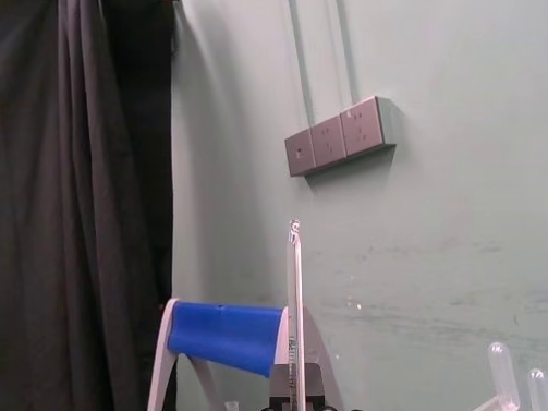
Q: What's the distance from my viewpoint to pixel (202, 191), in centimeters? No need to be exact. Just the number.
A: 136
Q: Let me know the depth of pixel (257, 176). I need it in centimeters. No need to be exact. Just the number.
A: 111
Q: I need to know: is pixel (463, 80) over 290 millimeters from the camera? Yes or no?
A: Yes
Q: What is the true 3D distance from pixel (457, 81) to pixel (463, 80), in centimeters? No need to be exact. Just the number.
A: 1
